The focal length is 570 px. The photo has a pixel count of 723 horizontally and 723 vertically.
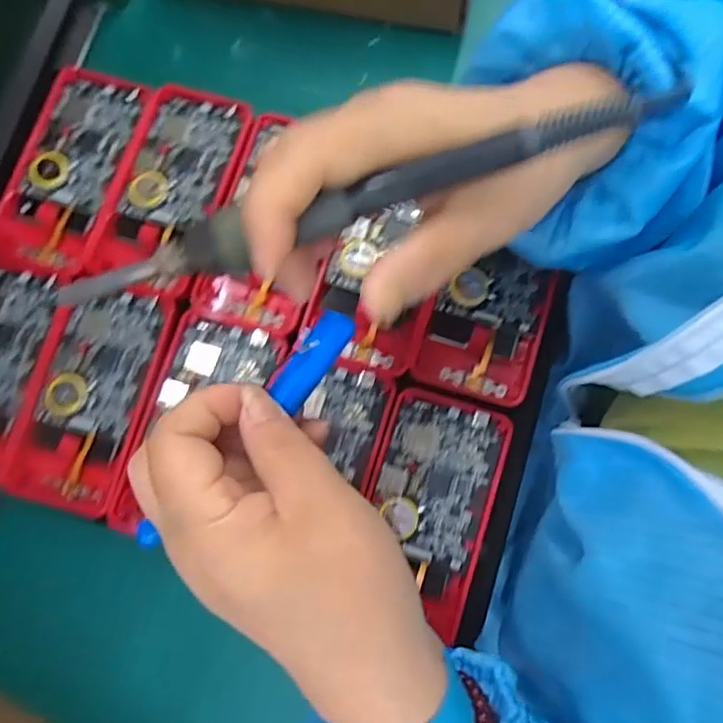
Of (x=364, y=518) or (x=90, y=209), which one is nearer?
(x=364, y=518)

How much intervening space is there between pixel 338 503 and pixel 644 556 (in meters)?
0.110

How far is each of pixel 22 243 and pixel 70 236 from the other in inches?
1.13

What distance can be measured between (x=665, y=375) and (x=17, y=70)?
1.524 ft

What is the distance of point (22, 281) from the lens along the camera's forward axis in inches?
13.05

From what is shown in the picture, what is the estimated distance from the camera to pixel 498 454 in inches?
11.78

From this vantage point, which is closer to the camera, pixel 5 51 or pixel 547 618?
pixel 547 618

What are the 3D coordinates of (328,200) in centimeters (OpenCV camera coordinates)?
(-1.0, -5.1, 18.3)

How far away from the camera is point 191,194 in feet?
1.094

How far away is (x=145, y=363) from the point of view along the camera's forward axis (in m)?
0.320

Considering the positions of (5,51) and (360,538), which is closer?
(360,538)

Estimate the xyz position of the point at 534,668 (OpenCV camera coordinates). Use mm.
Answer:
(79, 140, 262)

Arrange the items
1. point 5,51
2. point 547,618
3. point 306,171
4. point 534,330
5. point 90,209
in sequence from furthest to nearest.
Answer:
point 5,51 > point 90,209 > point 534,330 > point 547,618 > point 306,171

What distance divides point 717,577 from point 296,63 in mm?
352

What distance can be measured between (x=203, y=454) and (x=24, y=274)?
21.9 centimetres

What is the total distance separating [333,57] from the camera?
361 mm

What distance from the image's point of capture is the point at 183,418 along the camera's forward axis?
19.3 cm

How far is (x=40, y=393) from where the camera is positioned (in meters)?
0.317

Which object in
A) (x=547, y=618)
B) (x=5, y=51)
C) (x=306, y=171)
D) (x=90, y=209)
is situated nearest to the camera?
(x=306, y=171)

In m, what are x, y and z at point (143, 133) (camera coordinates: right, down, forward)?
(-0.131, -0.136, 0.343)

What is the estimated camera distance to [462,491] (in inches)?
11.66

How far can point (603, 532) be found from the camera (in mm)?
212

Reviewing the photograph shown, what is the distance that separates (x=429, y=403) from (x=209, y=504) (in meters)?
0.153
